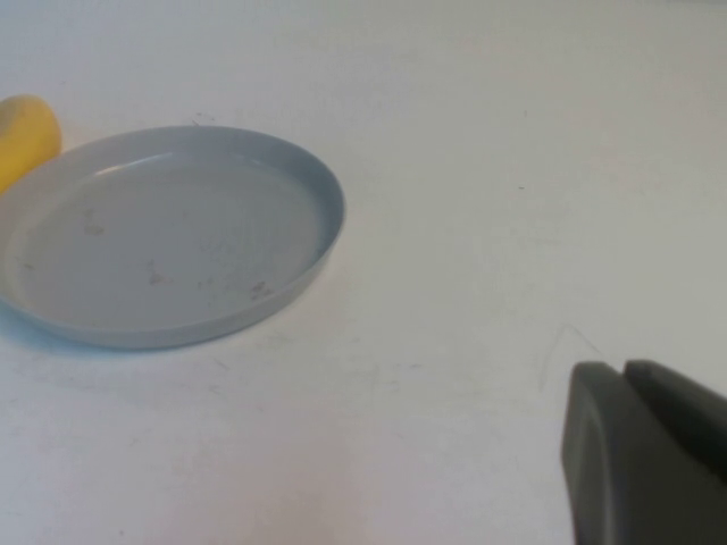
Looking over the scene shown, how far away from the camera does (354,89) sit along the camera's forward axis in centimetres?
51.1

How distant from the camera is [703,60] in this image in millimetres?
545

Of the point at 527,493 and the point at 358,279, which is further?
the point at 358,279

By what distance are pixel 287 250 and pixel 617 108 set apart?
272 millimetres

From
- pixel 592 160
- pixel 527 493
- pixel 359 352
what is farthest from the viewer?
pixel 592 160

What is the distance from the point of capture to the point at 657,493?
0.07 meters

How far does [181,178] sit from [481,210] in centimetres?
18.0

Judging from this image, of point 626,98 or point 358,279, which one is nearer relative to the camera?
point 358,279

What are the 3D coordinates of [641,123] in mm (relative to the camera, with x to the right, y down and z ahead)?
(190, -112, 473)

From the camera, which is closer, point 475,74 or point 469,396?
point 469,396

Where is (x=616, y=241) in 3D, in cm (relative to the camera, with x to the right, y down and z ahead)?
(13.9, -2.5, 37.9)

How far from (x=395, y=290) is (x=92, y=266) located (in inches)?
6.21

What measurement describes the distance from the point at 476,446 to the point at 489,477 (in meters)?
0.01

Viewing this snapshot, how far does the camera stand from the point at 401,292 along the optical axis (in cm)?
35.0

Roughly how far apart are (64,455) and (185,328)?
7.1 centimetres

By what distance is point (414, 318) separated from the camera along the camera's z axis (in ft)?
1.10

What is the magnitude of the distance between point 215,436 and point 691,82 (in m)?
0.44

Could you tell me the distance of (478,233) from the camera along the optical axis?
15.13 inches

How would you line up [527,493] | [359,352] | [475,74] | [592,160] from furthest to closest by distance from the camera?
[475,74] > [592,160] > [359,352] > [527,493]

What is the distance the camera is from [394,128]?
46.8 centimetres

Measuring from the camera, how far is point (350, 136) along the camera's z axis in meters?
0.46

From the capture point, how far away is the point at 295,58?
54.8 cm

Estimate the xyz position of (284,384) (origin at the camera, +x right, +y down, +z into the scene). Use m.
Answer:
(-0.034, 0.043, 0.306)
